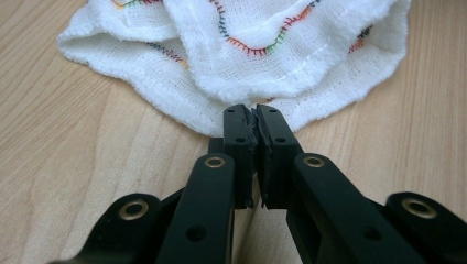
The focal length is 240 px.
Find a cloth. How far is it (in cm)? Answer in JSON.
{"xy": [297, 56], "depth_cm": 11.9}
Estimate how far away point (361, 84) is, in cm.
12.3
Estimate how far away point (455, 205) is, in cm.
10.3
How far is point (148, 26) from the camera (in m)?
0.124
